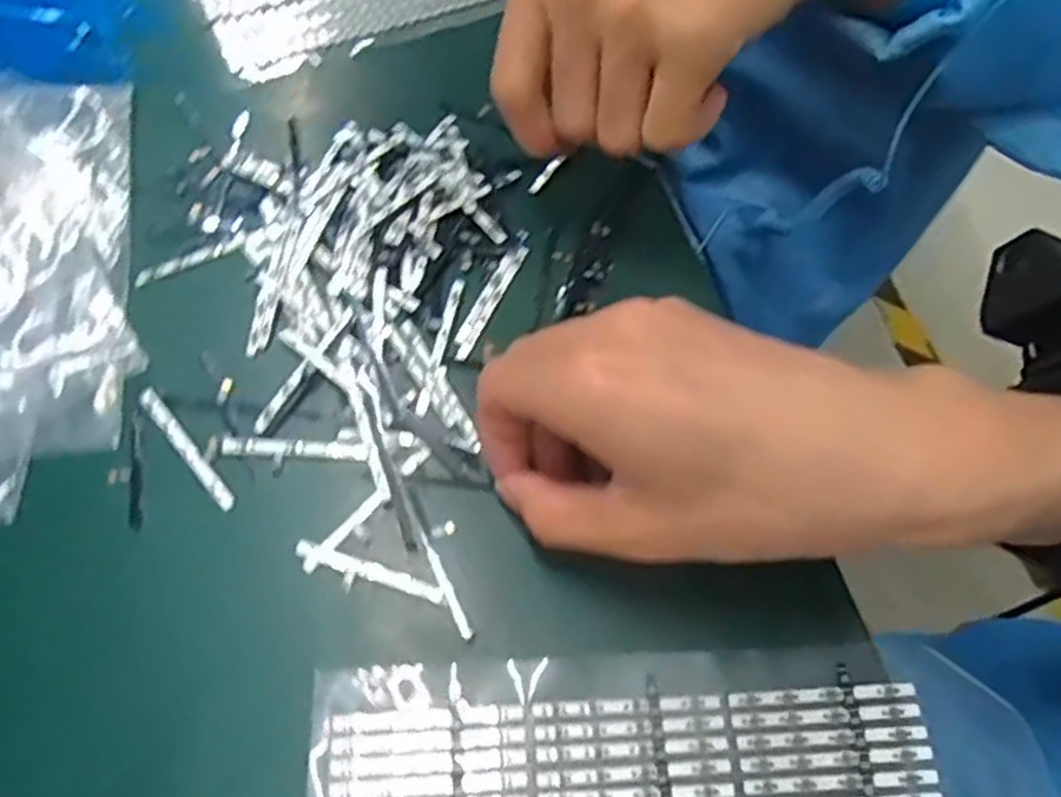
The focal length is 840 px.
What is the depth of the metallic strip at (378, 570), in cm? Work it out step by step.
Opposite edges: (295, 552), (442, 599)
True span ≈ 5.3 cm
Span in the image = √((442 − 295)² + (599 − 552)²) = 154 px
Depth = focal length × true span / span in the image = 840 × 5.3 / 154 = 28.9 cm
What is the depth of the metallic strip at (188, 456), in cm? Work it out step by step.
Opposite edges: (141, 390), (232, 508)
True span ≈ 5.5 cm
Span in the image = √((232 − 141)² + (508 − 390)²) = 149 px
Depth = focal length × true span / span in the image = 840 × 5.5 / 149 = 31.0 cm
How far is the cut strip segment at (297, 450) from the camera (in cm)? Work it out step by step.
Opposite edges: (208, 446), (367, 453)
True span ≈ 5.9 cm
Span in the image = √((367 − 208)² + (453 − 446)²) = 159 px
Depth = focal length × true span / span in the image = 840 × 5.9 / 159 = 31.2 cm
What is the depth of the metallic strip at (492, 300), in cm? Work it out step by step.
Opposite edges: (521, 244), (454, 359)
True span ≈ 5.5 cm
Span in the image = √((521 − 454)² + (359 − 244)²) = 133 px
Depth = focal length × true span / span in the image = 840 × 5.5 / 133 = 34.7 cm
